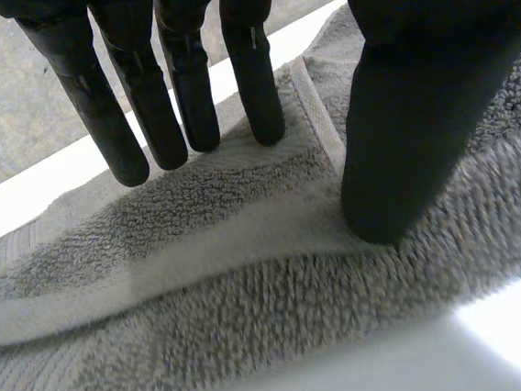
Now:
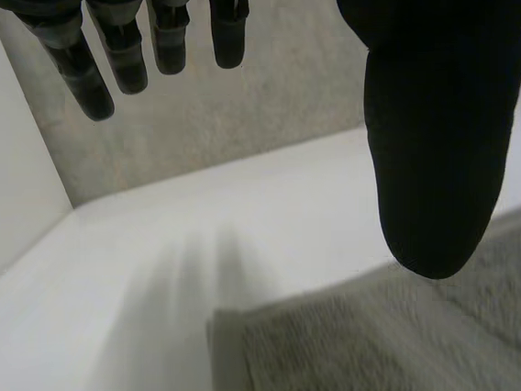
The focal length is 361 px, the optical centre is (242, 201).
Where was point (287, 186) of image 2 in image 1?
[64, 192]
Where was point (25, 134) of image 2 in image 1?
out of view
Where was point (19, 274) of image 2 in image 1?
out of view
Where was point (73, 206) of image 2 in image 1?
out of view
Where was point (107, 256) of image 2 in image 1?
out of view
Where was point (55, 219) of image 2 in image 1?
out of view
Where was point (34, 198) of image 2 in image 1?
out of view
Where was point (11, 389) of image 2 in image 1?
out of view
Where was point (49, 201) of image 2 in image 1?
out of view
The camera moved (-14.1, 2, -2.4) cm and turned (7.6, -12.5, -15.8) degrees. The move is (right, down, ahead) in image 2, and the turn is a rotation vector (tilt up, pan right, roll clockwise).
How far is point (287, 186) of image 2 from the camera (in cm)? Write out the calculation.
Match in image 1: (64, 192)
Lens distortion: small
Corrected for the turn = (64, 192) rotated by (-7.6, 12.5, 15.8) degrees = (155, 204)
Disparity in x = 155 - 287 = -132 px
Pixels from centre = 155 - 242 = -87 px
Depth = (focal length * move right - pixels from centre * move ahead) / disparity = (361 * (-14.1) - (-87) * (-2.4)) / (-132) = (-5090.1 - 208.8) / (-132) = -5298.9 / (-132) = 40.1 cm
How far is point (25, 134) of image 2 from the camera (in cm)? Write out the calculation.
Match in image 1: out of view, so can't triangulate
Depth by eye ~ 50.3 cm
